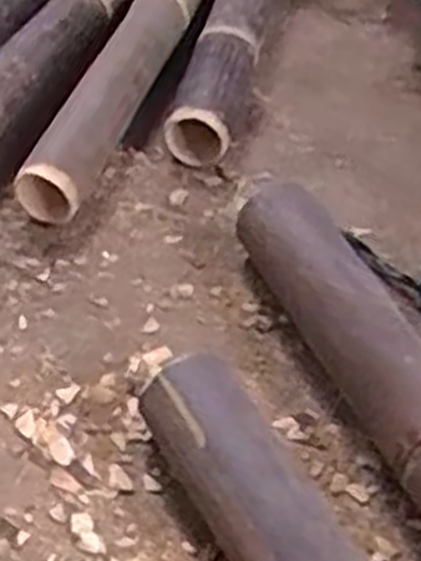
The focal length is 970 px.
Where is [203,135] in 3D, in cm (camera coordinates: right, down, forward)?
(-0.7, -13.6, 92.0)

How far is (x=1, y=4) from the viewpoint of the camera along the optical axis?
1.019 metres

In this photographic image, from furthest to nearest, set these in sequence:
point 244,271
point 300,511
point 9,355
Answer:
point 244,271 > point 9,355 > point 300,511

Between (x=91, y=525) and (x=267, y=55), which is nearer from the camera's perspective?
(x=91, y=525)

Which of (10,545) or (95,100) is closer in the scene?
(10,545)

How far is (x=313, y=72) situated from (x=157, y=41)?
8.90 inches

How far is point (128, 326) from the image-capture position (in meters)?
0.796

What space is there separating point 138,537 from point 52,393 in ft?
0.449

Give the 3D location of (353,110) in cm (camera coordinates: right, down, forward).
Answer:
(15.0, -18.0, 104.8)

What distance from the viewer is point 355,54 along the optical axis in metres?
1.106

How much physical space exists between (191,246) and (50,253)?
0.411 feet

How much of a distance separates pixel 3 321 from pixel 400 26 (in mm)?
621

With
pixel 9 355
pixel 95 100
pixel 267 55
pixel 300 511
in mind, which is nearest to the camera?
pixel 300 511

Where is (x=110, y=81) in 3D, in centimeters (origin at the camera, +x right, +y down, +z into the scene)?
(-9.8, -19.2, 94.4)

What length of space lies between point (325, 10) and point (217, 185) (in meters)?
0.392

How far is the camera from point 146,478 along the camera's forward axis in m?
0.699

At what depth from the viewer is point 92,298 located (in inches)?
31.98

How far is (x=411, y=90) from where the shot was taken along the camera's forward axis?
1062 mm

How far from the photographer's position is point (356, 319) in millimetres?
743

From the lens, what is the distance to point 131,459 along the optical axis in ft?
2.318

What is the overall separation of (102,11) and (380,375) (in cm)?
50.8

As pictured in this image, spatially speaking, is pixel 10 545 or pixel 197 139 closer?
pixel 10 545

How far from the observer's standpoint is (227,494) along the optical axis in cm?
62.5
